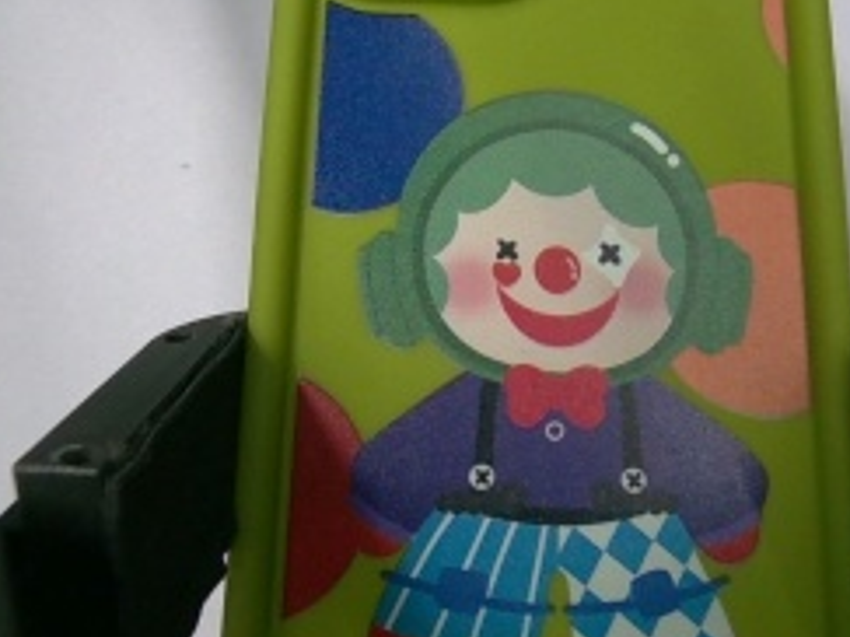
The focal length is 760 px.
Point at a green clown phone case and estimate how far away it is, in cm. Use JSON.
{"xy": [554, 491], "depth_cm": 7.9}
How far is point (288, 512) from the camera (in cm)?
8.0
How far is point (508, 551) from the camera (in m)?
0.078
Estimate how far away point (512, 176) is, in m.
0.087
